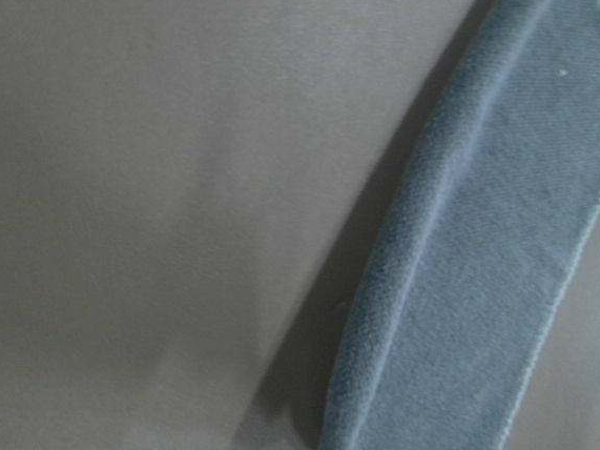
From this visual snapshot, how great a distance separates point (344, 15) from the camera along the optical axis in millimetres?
177

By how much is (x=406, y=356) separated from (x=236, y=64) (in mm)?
127

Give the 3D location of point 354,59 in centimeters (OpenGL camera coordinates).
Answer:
(2.0, 6.1, -18.0)

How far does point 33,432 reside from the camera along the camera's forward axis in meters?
0.138

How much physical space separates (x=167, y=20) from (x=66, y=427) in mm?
125

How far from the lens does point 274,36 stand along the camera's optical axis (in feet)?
0.541

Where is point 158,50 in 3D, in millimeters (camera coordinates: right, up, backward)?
(-43, 53, -148)

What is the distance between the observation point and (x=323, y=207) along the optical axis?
0.584 feet

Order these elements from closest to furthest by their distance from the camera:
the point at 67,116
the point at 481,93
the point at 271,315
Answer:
the point at 67,116 → the point at 271,315 → the point at 481,93

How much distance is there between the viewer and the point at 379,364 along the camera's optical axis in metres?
0.183

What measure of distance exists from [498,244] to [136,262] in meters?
0.152

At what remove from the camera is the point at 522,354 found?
23.0 centimetres

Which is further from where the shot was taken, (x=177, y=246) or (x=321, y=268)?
(x=321, y=268)

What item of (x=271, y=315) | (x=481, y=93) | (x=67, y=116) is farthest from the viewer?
(x=481, y=93)

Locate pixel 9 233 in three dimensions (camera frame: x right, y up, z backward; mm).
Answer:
(-79, -2, -132)

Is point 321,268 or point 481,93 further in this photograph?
point 481,93

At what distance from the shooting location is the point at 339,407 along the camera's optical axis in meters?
0.177

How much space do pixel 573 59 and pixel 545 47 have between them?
2.1cm

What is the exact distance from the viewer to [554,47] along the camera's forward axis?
0.224 meters

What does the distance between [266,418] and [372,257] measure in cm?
7.1

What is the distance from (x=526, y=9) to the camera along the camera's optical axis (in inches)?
8.21

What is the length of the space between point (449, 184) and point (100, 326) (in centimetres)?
13.9
